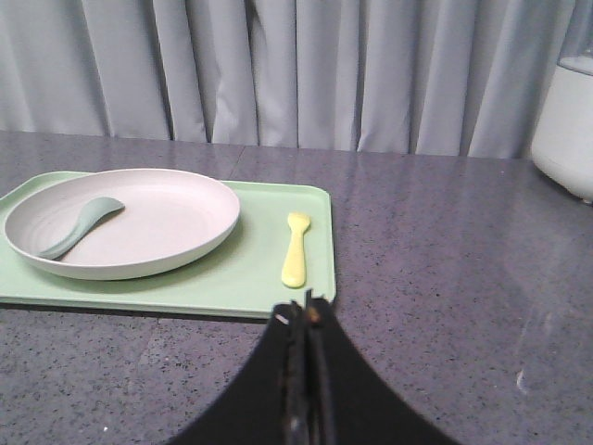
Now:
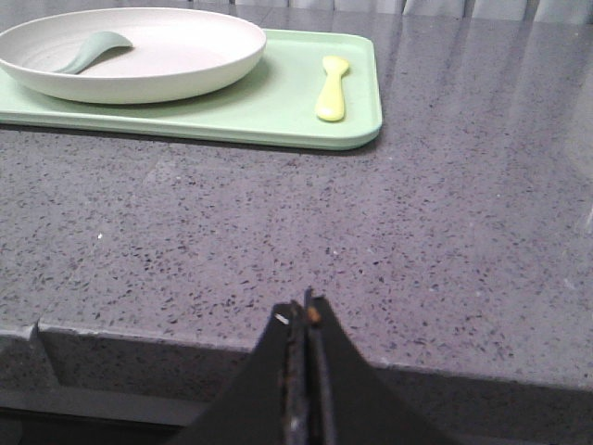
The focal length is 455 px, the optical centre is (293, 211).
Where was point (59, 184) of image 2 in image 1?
[67, 371]
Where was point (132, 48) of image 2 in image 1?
[123, 209]
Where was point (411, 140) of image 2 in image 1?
[360, 304]
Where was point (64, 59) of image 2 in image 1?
[63, 226]
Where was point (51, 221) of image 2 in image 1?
[63, 414]
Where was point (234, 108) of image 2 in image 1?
[213, 274]
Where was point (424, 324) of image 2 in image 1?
out of view
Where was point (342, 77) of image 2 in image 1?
[304, 234]
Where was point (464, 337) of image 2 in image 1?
out of view
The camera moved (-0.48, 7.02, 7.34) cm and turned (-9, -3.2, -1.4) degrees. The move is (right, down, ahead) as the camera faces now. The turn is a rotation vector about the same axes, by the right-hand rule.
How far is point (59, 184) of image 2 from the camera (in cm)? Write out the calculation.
In image 1: (67, 371)
Lens distortion: small
Without the rotation = (67, 371) rotated by (9, 3.2, 1.4) degrees = (103, 287)
Parallax in y = 287 - 184 = 103 px
Pixels from centre = 287 - 211 = 76 px
Depth = (focal length * move down - pixels from centre * move ahead) / parallax = (455 * 7.02 - 76 * 7.34) / 103 = (3194.1 - 557.84) / 103 = 2636.26 / 103 = 25.6 cm
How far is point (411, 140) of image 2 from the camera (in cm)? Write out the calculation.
In image 1: (360, 304)
Lens distortion: small
Without the rotation = (360, 304) rotated by (9, 3.2, 1.4) degrees = (383, 234)
Parallax in y = 234 - 140 = 94 px
Pixels from centre = 234 - 211 = 23 px
Depth = (focal length * move down - pixels from centre * move ahead) / parallax = (455 * 7.02 - 23 * 7.34) / 94 = (3194.1 - 168.82) / 94 = 3025.28 / 94 = 32.2 cm
